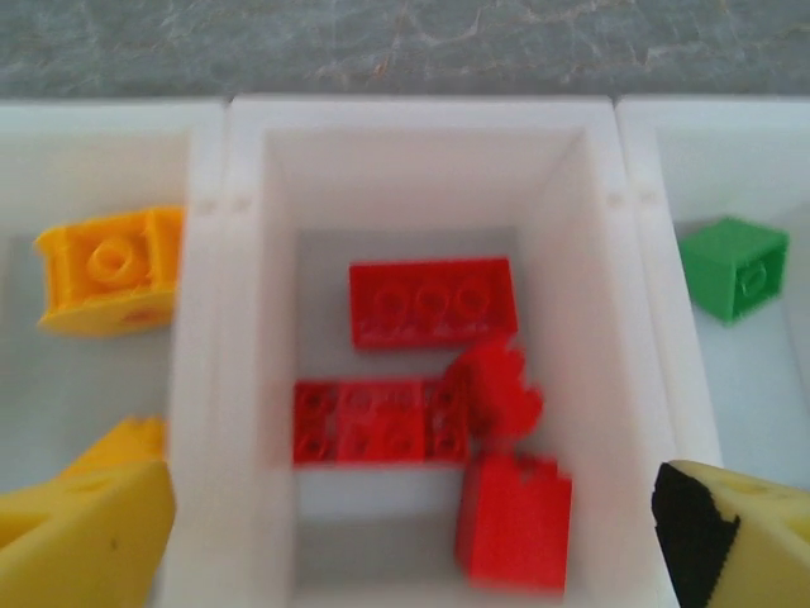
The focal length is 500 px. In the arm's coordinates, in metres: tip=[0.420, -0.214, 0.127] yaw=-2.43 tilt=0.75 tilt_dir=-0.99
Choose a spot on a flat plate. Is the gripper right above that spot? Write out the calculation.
Flat plate: at (373, 421)
Where the gripper would land: (375, 470)
Offset right in the picture ≈ -0.002 m
Offset up in the picture ≈ 0.018 m
Picture right, in the arm's axes = (cos(yaw), sin(yaw)) = (cos(-2.43), sin(-2.43)) = (-0.757, -0.653)
Picture up, in the arm's axes = (-sin(yaw), cos(yaw)) = (0.653, -0.757)
Move = offset right * picture right + offset up * picture up = -0.002 * (-0.757, -0.653) + 0.018 * (0.653, -0.757) = (0.013, -0.012) m
Target = tip + move = (0.420, -0.214) + (0.013, -0.012) = (0.433, -0.226) m
Length of the move = sqrt(0.013^2 + (-0.012)^2) = 0.018 m
Lined up (within 0.02 m)? 0.018 < 0.02, so yes
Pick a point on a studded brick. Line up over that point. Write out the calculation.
Studded brick: at (430, 302)
Where the gripper would land: (375, 470)
Offset right in the picture ≈ 0.019 m
Offset up in the picture ≈ 0.062 m
Picture right, in the arm's axes = (cos(yaw), sin(yaw)) = (cos(-2.43), sin(-2.43)) = (-0.757, -0.653)
Picture up, in the arm's axes = (-sin(yaw), cos(yaw)) = (0.653, -0.757)
Move = offset right * picture right + offset up * picture up = 0.019 * (-0.757, -0.653) + 0.062 * (0.653, -0.757) = (0.026, -0.059) m
Target = tip + move = (0.420, -0.214) + (0.026, -0.059) = (0.446, -0.273) m
Length of the move = sqrt(0.026^2 + (-0.059)^2) = 0.064 m
Lined up already (within 0.02 m)? 0.064 >= 0.02, so no
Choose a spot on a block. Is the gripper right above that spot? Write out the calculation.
Block: at (513, 519)
Where the gripper would land: (375, 470)
Offset right in the picture ≈ 0.044 m
Offset up in the picture ≈ -0.014 m
Picture right, in the arm's axes = (cos(yaw), sin(yaw)) = (cos(-2.43), sin(-2.43)) = (-0.757, -0.653)
Picture up, in the arm's axes = (-sin(yaw), cos(yaw)) = (0.653, -0.757)
Move = offset right * picture right + offset up * picture up = 0.044 * (-0.757, -0.653) + (-0.014) * (0.653, -0.757) = (-0.042, -0.018) m
Target = tip + move = (0.420, -0.214) + (-0.042, -0.018) = (0.378, -0.232) m
Length of the move = sqrt((-0.042)^2 + (-0.018)^2) = 0.046 m
Lined up (within 0.02 m)? 0.046 >= 0.02, so no
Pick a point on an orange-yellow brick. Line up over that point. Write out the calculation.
Orange-yellow brick: at (108, 270)
Where the gripper would land: (375, 470)
Offset right in the picture ≈ -0.096 m
Offset up in the picture ≈ 0.068 m
Picture right, in the arm's axes = (cos(yaw), sin(yaw)) = (cos(-2.43), sin(-2.43)) = (-0.757, -0.653)
Picture up, in the arm's axes = (-sin(yaw), cos(yaw)) = (0.653, -0.757)
Move = offset right * picture right + offset up * picture up = -0.096 * (-0.757, -0.653) + 0.068 * (0.653, -0.757) = (0.117, 0.011) m
Target = tip + move = (0.420, -0.214) + (0.117, 0.011) = (0.537, -0.203) m
Length of the move = sqrt(0.117^2 + 0.011^2) = 0.118 m
Lined up already (within 0.02 m)? 0.118 >= 0.02, so no
